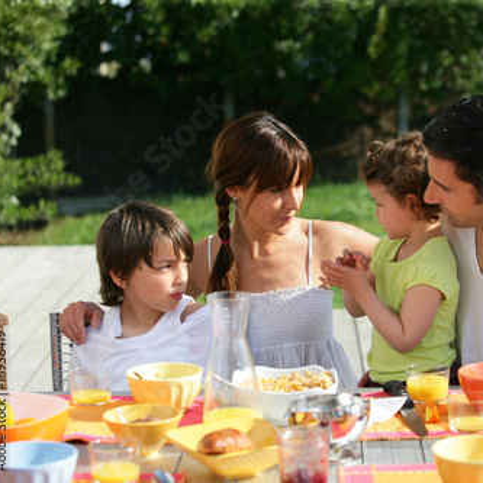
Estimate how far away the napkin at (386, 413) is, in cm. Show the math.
Edge pixels: (369, 399), (406, 399)
Physical span ≈ 8.7 cm
Span in the image = 406 - 369 = 37 px
Focal length ≈ 870 px
Depth = focal length × physical span / span in the image = 870 × 8.7 / 37 = 204.6 cm
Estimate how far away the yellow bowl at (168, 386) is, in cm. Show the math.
Edge pixels: (126, 375), (202, 387)
Physical span ≈ 18.2 cm
Span in the image = √((202 - 126)² + (387 - 375)²) = 77 px
Depth = focal length × physical span / span in the image = 870 × 18.2 / 77 = 205.6 cm
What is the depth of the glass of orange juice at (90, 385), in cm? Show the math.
Edge pixels: (69, 387), (110, 387)
Physical span ≈ 10.1 cm
Span in the image = 110 - 69 = 41 px
Depth = focal length × physical span / span in the image = 870 × 10.1 / 41 = 214.3 cm
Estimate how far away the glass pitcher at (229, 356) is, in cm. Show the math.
Edge pixels: (221, 292), (232, 418)
Physical span ≈ 26.6 cm
Span in the image = √((232 - 221)² + (418 - 292)²) = 126 px
Depth = focal length × physical span / span in the image = 870 × 26.6 / 126 = 183.7 cm
